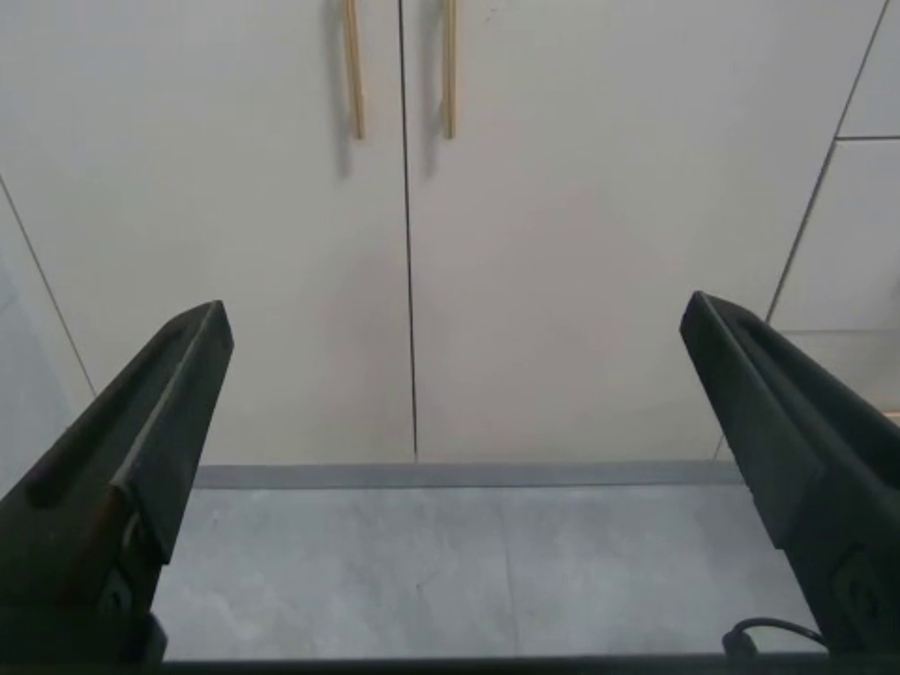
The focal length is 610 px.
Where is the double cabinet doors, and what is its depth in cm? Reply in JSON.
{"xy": [569, 224], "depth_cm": 62.7}
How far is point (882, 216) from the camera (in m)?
0.627
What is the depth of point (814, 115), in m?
0.558
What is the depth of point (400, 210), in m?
0.617
